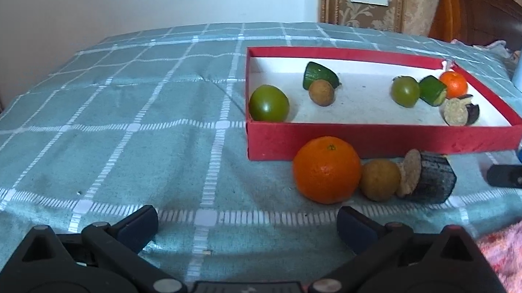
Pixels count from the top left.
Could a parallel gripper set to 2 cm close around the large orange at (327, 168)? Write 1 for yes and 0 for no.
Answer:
0
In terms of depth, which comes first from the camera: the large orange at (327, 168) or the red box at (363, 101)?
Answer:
large orange
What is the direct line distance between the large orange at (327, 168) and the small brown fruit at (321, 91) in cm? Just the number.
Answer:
12
